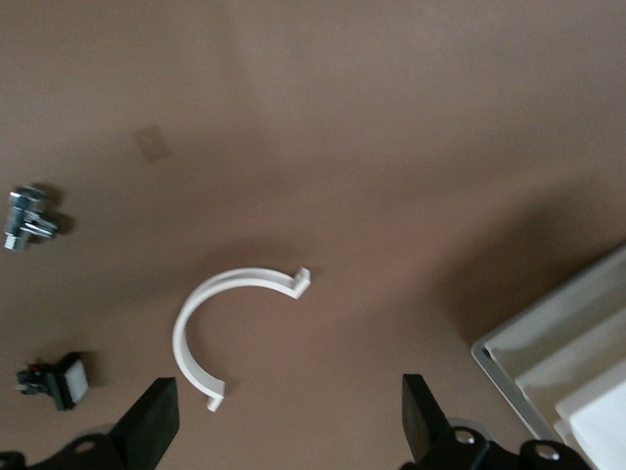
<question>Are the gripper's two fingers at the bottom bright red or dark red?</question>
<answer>Black</answer>
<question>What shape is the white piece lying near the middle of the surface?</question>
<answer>Like a letter C</answer>
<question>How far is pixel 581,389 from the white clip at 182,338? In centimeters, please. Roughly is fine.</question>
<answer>40</answer>
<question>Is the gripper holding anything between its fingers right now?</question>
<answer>No, nothing is between them</answer>
